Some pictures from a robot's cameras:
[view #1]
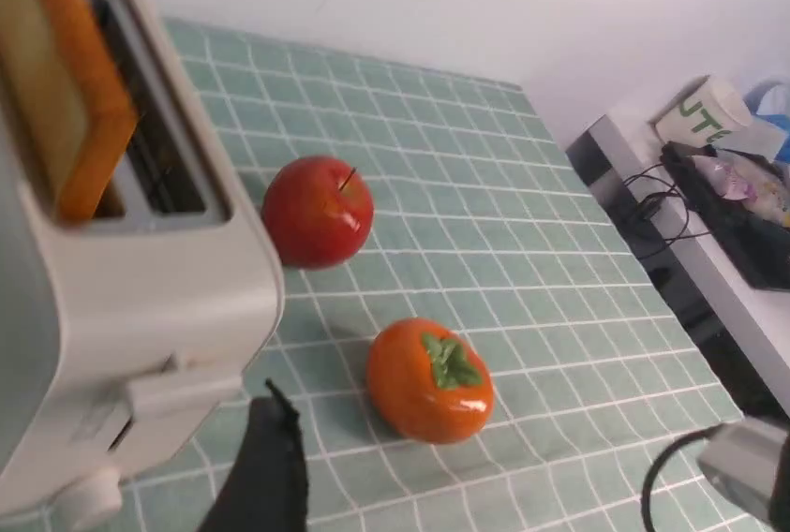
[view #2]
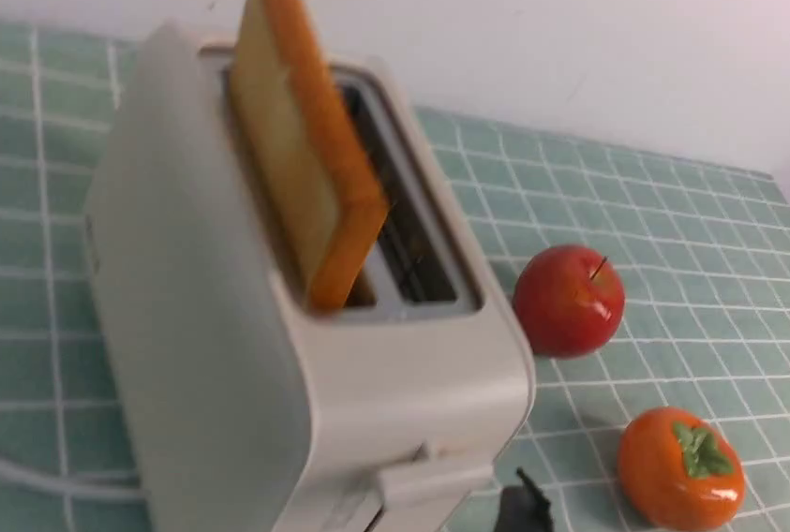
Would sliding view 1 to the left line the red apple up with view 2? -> no
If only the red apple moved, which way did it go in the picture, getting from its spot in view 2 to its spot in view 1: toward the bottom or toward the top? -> toward the top
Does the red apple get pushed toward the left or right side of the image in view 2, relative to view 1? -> right
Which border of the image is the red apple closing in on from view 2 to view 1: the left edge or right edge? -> left edge
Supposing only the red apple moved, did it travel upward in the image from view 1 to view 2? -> no
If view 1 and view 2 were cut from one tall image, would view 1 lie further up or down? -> down
